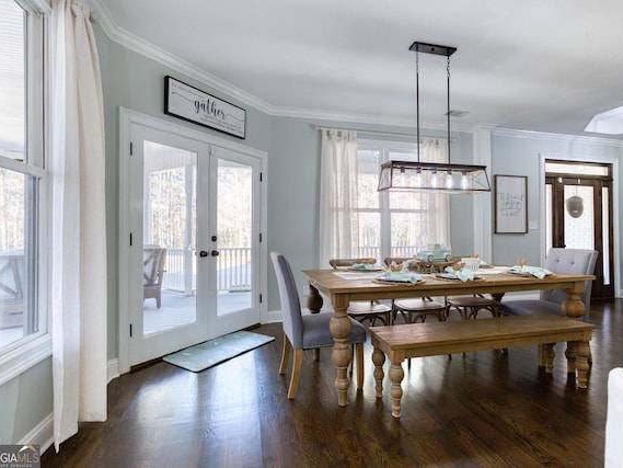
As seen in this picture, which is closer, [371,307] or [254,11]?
[254,11]

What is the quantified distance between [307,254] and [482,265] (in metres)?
2.05

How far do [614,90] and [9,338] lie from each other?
553 centimetres

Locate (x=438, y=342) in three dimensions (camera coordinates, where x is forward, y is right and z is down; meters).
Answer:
(2.10, 0.78, 0.67)

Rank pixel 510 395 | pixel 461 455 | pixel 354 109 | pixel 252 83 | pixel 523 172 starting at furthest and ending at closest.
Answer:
pixel 523 172, pixel 354 109, pixel 252 83, pixel 510 395, pixel 461 455

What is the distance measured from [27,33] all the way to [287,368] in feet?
8.70

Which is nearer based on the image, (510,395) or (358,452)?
(358,452)

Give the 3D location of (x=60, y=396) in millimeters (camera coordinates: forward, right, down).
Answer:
(1801, -1286, 832)

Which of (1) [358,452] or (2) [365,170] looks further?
(2) [365,170]

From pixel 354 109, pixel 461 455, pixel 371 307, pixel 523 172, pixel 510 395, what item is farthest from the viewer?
pixel 523 172

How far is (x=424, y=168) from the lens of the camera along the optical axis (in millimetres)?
2687

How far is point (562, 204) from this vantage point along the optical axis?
5.37 metres

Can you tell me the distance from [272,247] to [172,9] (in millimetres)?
2552

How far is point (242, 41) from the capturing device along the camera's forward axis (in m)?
2.81

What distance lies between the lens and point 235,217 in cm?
376

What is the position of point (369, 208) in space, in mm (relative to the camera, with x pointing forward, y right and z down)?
(4535, 774, -335)

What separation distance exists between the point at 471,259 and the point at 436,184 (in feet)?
2.53

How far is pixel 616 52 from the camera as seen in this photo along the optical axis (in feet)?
9.41

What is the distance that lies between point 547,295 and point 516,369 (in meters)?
0.94

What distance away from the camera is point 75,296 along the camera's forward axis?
74.4 inches

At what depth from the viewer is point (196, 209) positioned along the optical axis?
3.32 meters

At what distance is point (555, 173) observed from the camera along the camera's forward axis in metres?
5.34

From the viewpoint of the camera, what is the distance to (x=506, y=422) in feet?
6.40
